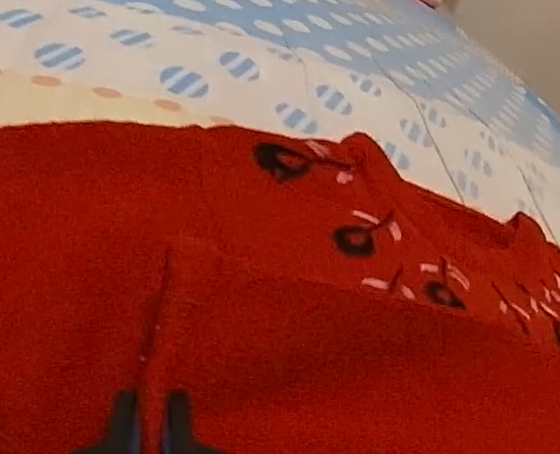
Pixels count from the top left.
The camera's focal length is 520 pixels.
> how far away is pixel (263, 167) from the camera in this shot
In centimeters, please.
The depth is 23.6 centimeters.
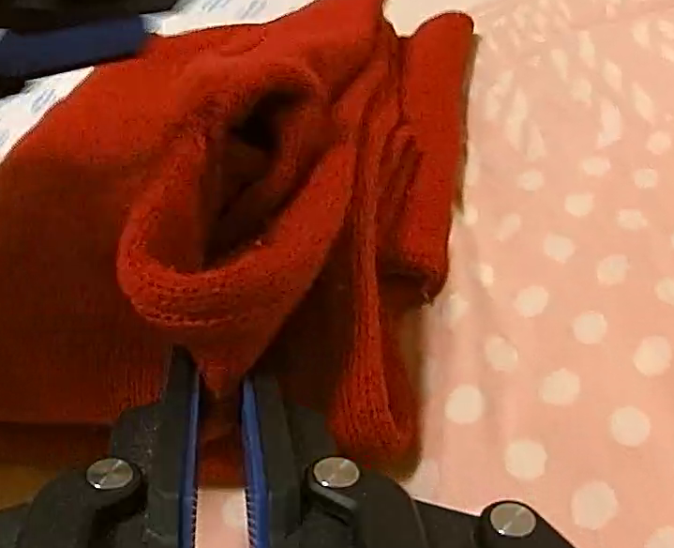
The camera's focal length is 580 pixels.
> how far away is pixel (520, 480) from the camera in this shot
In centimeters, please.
The depth is 11.7 centimeters.
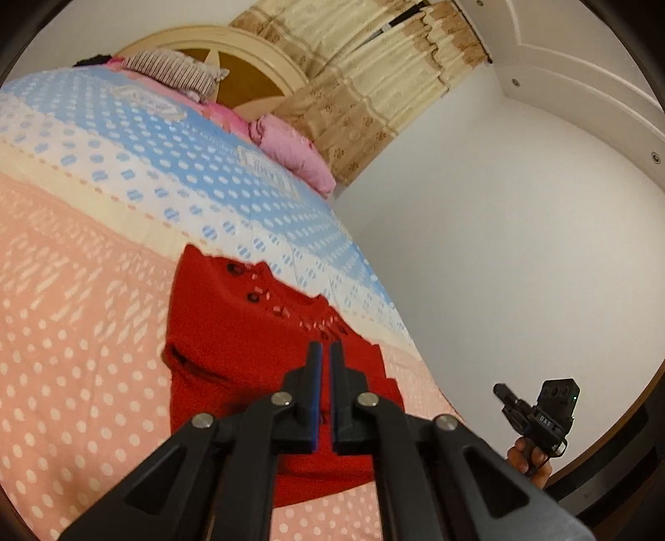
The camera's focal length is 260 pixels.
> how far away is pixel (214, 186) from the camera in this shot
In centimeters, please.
The depth is 50.9 centimeters.
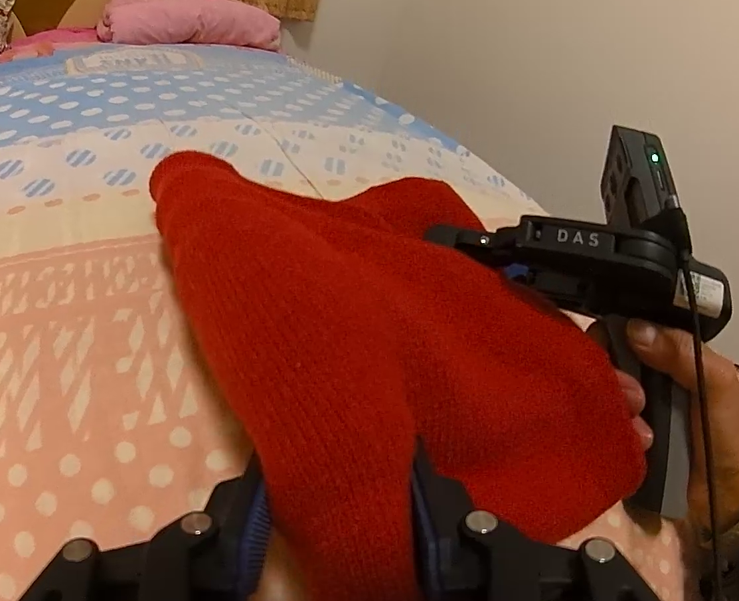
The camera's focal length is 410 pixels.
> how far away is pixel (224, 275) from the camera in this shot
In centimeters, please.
The depth is 13.6 centimeters.
